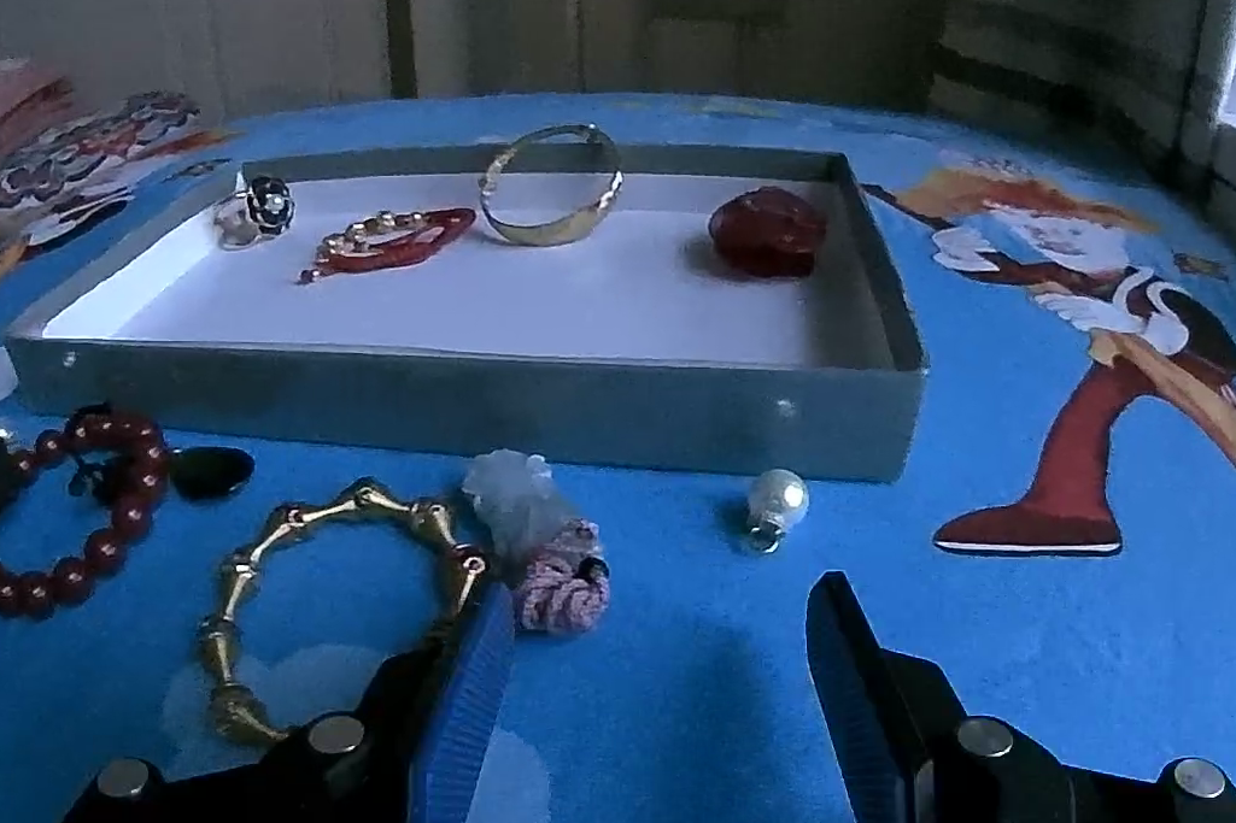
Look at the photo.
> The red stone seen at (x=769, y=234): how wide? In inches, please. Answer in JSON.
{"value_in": 1.5}
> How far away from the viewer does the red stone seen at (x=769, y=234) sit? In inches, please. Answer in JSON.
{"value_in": 9.9}
